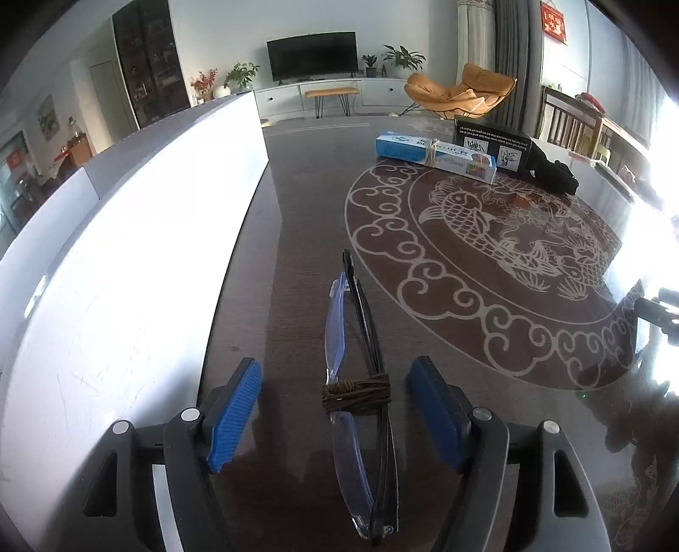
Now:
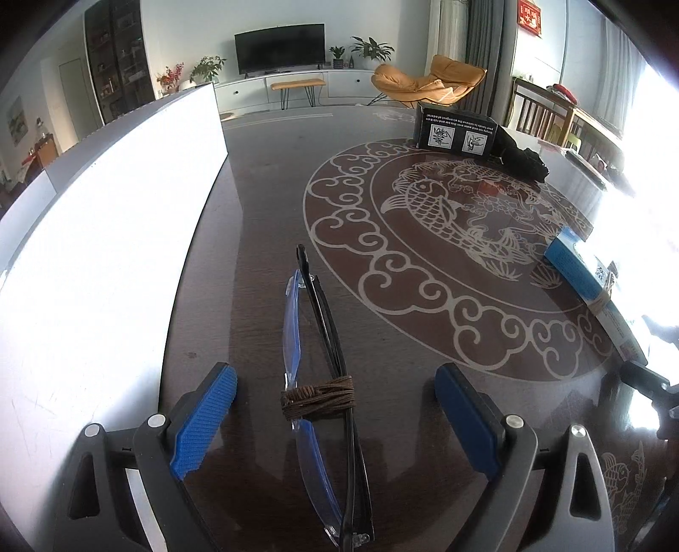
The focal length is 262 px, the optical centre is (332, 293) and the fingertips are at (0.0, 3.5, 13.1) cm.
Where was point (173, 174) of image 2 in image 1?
[220, 178]
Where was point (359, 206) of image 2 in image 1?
[398, 215]
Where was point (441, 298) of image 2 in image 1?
[474, 306]
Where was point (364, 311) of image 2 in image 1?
[402, 315]
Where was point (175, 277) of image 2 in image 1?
[221, 274]
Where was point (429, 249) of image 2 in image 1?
[464, 259]
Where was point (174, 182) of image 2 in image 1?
[221, 185]
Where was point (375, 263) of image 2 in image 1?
[413, 271]
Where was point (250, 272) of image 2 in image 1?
[294, 274]
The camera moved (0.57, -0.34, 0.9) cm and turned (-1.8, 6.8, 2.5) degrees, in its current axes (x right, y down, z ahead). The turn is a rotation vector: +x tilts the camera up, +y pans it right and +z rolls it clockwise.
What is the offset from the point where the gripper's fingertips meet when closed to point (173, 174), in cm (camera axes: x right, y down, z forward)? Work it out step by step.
Match in image 1: (220, 178)
Lens distortion: too large to triangulate
Depth by eye ≈ 14.7 cm
Right of the camera ≈ -11.3 cm
Down from the camera ≈ -8.5 cm
Offset = (right, down, depth) - fingertips = (-11.3, -8.5, 14.7) - (0.0, 3.5, 13.1) = (-11.3, -12.0, 1.6) cm
Would closing now pinch that exact spot? no
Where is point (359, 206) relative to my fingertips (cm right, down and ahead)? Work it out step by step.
Match in image 1: (398, 215)
Lens distortion: small
With the camera's turn undone = (398, 215) rotated by (1.8, -6.8, -2.5) degrees = (363, 206)
Shift in x = 363 - 359 = 4 px, too small to triangulate
Depth by eye ≈ 20.2 cm
Right of the camera ≈ 2.2 cm
Down from the camera ≈ -7.0 cm
Offset = (right, down, depth) - fingertips = (2.2, -7.0, 20.2) - (0.0, 3.5, 13.1) = (2.2, -10.5, 7.1) cm
Would closing now pinch that exact spot? no
